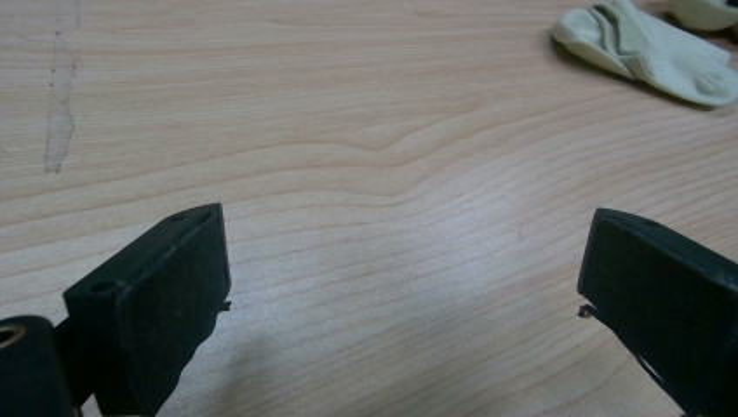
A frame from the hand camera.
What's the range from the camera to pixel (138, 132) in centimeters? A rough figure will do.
15

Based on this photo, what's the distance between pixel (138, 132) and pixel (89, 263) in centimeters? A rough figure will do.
6

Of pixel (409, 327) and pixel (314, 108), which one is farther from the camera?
pixel (314, 108)

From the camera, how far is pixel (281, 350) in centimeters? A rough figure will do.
11

